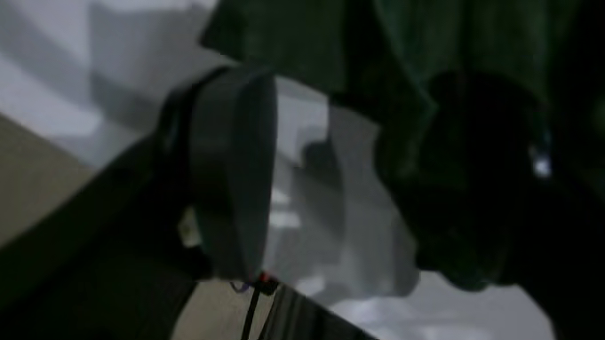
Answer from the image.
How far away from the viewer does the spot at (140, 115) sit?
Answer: 16.9 centimeters
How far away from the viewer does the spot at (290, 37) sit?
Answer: 13.0 centimeters
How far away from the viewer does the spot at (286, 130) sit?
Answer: 16.1 centimeters
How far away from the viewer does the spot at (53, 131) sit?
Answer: 17.4 centimeters
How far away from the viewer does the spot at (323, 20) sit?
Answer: 12.7 centimeters
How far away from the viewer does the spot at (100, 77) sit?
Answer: 16.5 centimeters
